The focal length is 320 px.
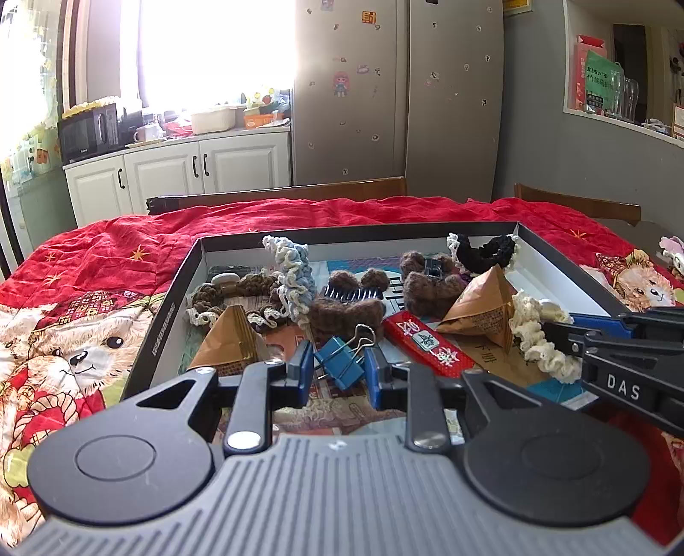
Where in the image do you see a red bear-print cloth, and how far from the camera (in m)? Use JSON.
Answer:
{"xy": [86, 274], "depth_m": 0.265}

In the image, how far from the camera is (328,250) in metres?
0.28

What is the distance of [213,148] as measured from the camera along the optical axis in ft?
4.60

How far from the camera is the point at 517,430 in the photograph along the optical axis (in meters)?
0.06

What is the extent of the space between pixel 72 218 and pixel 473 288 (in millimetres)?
2147

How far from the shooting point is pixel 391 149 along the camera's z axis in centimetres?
119.4

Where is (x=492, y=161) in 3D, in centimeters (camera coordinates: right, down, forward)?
(70.1, -50.2, 127.2)

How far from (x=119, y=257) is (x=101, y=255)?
3.2 centimetres

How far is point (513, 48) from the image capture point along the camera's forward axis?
1.02m

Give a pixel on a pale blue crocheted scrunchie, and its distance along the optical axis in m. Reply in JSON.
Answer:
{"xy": [295, 274], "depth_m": 0.182}

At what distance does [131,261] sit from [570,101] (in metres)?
1.37

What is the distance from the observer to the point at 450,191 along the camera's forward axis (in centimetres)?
130.7

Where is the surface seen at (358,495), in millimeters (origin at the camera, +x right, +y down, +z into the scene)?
(3, 39, 45)

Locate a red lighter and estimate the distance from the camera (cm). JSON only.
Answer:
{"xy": [428, 342], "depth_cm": 18.1}

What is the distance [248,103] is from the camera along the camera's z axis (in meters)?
1.52

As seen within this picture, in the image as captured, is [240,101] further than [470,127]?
Yes

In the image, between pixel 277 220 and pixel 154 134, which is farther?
pixel 154 134

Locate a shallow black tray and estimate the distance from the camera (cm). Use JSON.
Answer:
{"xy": [165, 317], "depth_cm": 17.4}

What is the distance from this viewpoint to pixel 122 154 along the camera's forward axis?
129.8cm

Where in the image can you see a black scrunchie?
(487, 252)

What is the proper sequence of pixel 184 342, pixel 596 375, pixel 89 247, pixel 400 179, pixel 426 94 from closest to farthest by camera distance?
1. pixel 596 375
2. pixel 184 342
3. pixel 89 247
4. pixel 400 179
5. pixel 426 94

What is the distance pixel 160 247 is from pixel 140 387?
0.22m

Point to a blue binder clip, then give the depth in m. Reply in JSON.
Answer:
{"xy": [342, 358], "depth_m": 0.146}
